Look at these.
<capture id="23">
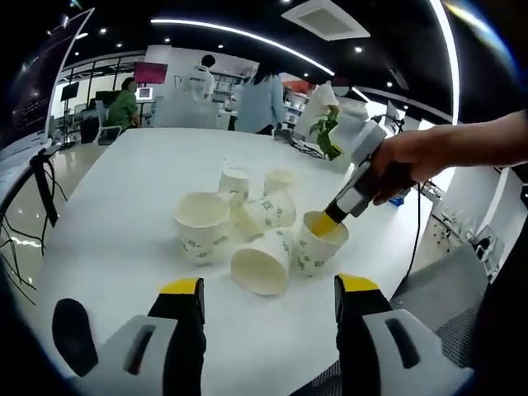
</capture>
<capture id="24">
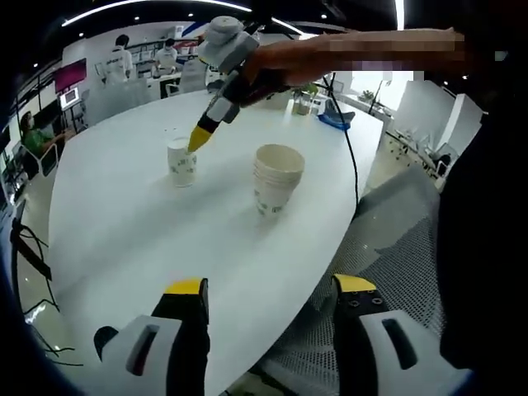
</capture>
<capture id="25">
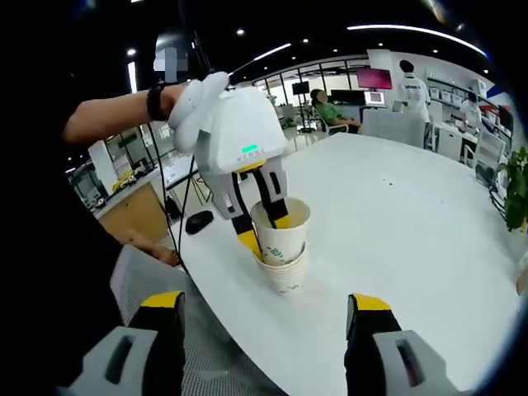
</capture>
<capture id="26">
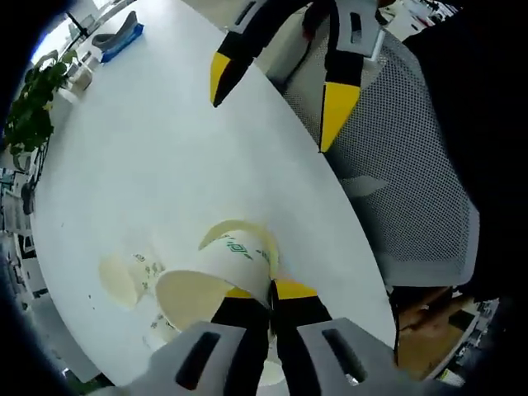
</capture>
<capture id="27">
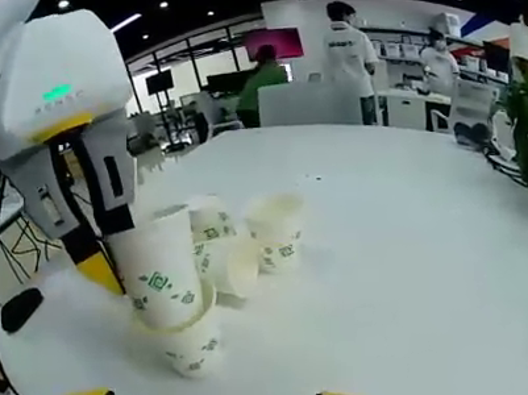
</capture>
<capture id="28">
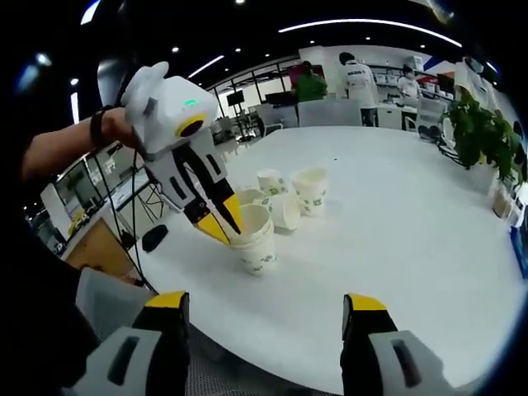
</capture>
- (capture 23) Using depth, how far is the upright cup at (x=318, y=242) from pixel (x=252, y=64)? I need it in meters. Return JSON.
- {"result_m": 6.02}
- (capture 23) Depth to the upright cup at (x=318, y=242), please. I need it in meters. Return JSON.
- {"result_m": 0.21}
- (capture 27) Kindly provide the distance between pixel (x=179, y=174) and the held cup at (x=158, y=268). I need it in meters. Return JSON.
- {"result_m": 0.67}
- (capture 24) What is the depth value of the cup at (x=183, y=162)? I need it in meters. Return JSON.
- {"result_m": 0.29}
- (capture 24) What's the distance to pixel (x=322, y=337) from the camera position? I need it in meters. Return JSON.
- {"result_m": 0.16}
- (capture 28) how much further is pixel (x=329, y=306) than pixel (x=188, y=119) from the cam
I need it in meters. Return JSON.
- {"result_m": 0.09}
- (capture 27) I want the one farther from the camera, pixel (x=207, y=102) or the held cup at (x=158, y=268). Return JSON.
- {"result": "pixel (x=207, y=102)"}
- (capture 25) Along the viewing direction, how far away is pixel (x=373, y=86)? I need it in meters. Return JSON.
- {"result_m": 1.78}
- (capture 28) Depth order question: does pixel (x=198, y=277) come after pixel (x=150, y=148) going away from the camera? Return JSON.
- {"result": true}
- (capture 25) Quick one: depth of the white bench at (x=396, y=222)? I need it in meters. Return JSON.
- {"result_m": 0.34}
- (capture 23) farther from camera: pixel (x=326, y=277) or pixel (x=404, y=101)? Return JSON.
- {"result": "pixel (x=404, y=101)"}
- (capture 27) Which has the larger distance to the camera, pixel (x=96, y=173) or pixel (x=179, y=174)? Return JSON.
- {"result": "pixel (x=179, y=174)"}
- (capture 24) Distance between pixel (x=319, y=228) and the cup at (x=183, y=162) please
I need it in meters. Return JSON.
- {"result_m": 0.28}
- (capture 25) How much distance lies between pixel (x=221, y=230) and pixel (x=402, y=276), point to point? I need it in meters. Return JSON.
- {"result_m": 0.46}
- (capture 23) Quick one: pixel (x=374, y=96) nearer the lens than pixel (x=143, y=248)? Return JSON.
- {"result": false}
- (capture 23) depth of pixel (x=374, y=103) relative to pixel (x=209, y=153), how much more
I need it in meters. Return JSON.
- {"result_m": 4.01}
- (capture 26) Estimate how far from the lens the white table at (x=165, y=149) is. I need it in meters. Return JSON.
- {"result_m": 0.23}
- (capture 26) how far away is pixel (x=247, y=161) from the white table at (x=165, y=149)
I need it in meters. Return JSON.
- {"result_m": 0.13}
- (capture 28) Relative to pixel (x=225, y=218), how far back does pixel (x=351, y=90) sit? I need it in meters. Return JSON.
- {"result_m": 1.39}
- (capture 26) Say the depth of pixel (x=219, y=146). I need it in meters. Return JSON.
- {"result_m": 0.23}
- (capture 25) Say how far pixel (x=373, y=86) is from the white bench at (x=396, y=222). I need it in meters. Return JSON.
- {"result_m": 2.82}
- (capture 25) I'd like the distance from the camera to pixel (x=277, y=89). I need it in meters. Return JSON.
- {"result_m": 4.97}
